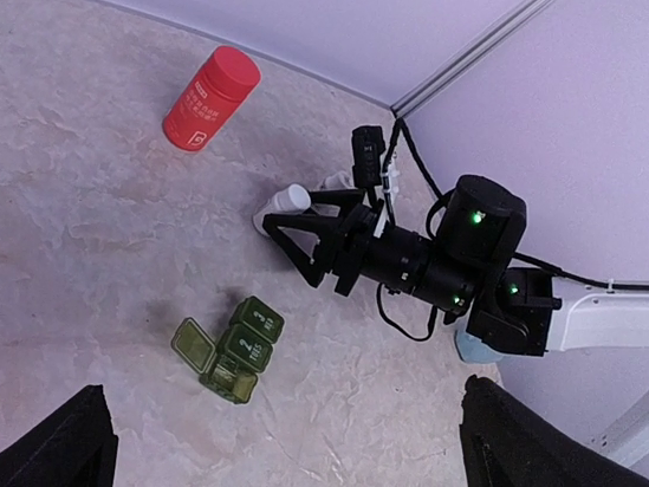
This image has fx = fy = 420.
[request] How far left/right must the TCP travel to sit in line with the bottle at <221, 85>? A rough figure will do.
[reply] 0.05 m left.
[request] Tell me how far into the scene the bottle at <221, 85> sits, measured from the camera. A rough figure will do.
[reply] Approximately 0.36 m.
